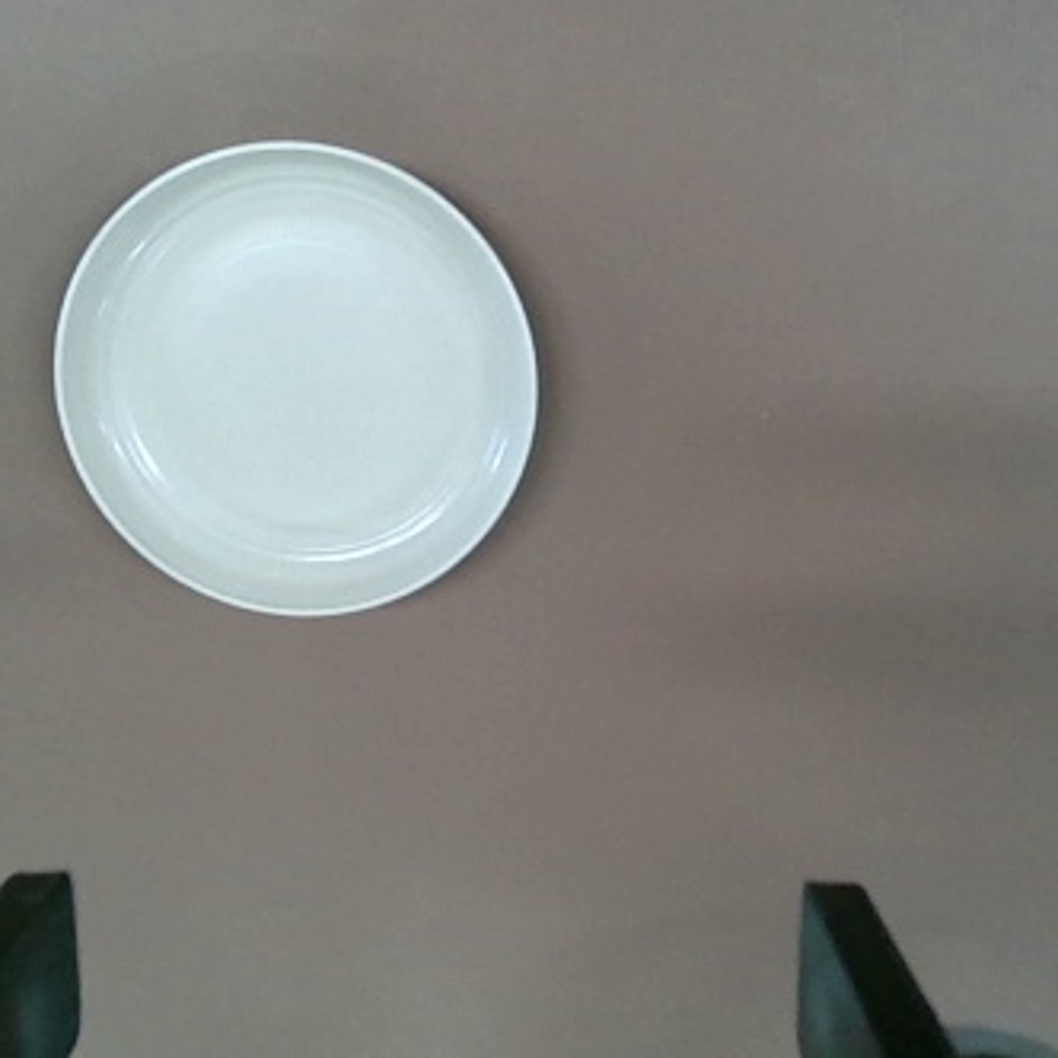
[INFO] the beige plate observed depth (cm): 52.7
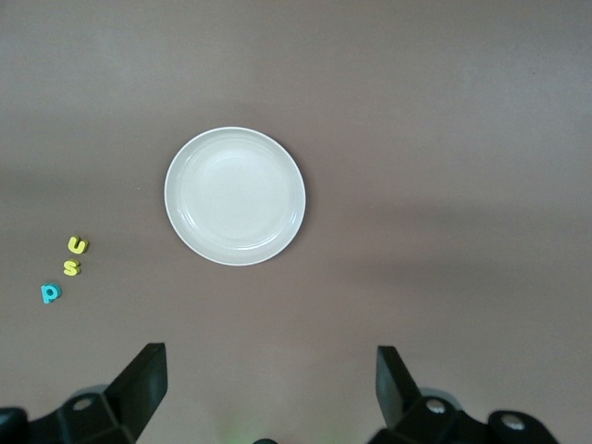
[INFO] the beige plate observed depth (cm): 52.4
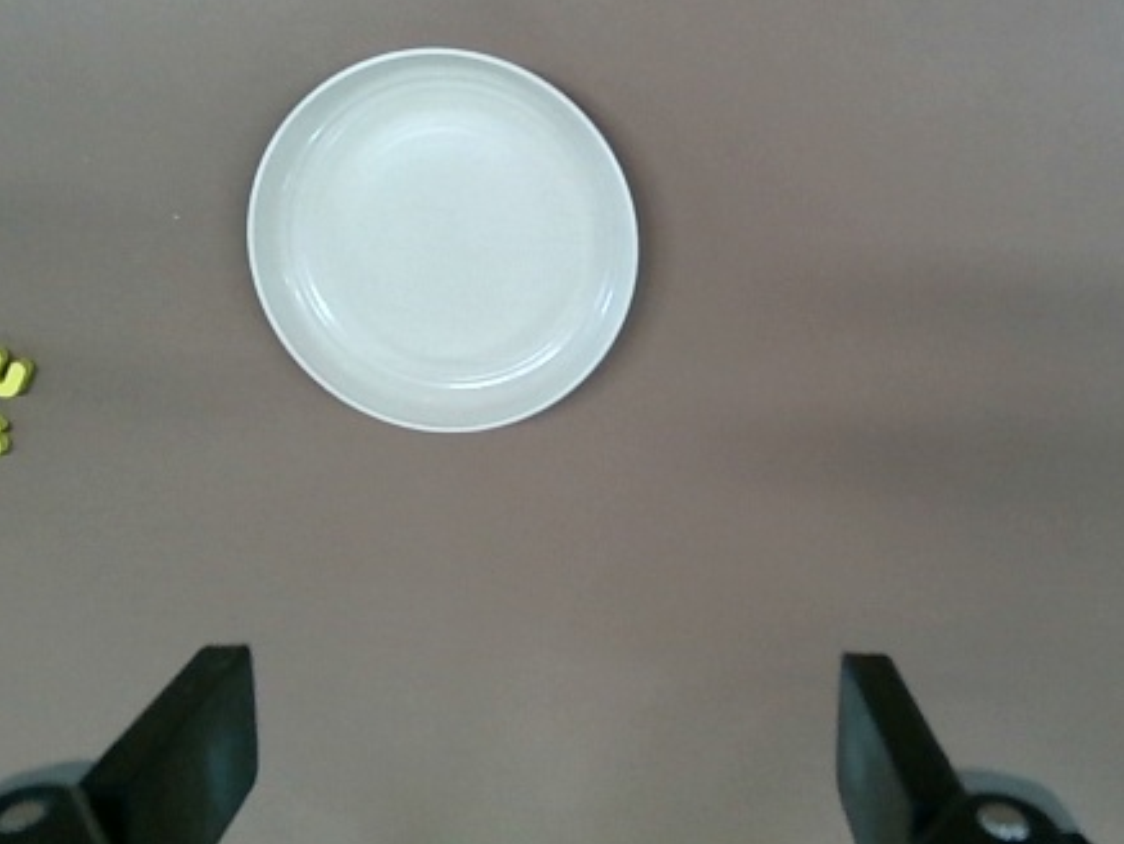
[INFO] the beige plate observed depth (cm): 52.7
